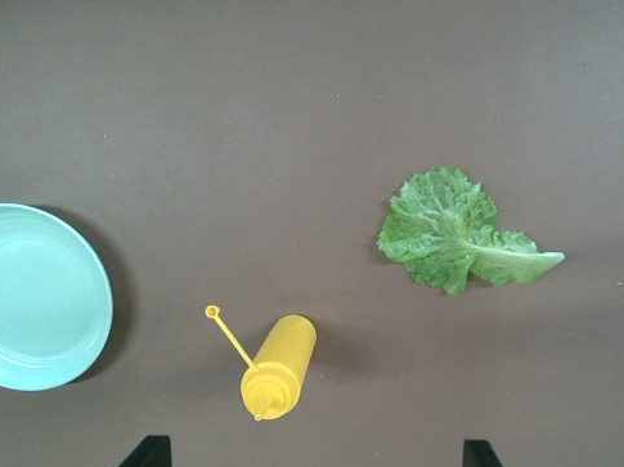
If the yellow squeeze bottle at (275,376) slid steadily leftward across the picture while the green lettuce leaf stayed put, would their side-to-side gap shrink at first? no
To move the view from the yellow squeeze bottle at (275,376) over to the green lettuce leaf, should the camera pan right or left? right
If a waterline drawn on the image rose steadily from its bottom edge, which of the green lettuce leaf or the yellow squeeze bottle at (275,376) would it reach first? the yellow squeeze bottle
